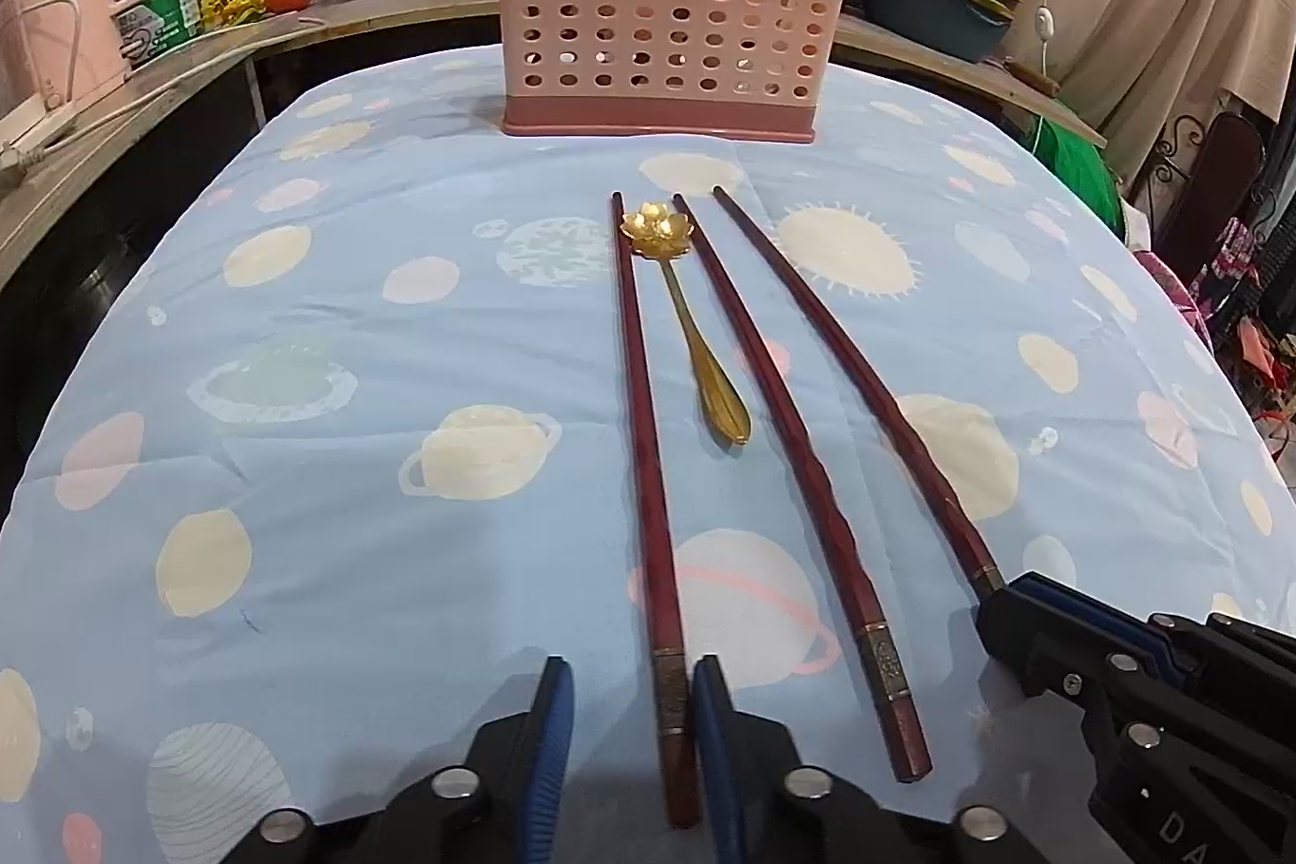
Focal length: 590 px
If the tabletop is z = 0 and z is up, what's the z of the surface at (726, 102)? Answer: Its height is 2.1 centimetres.
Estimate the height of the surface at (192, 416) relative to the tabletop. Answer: It's 0.0 centimetres up.
